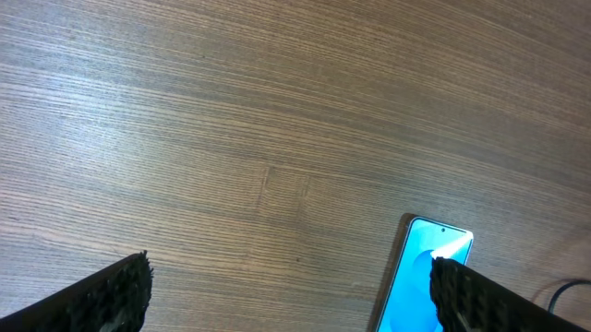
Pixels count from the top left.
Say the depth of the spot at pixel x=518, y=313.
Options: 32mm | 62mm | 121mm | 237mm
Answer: 62mm
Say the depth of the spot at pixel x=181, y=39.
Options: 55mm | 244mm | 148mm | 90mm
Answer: 244mm
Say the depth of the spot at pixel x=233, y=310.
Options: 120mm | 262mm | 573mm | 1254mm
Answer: 262mm
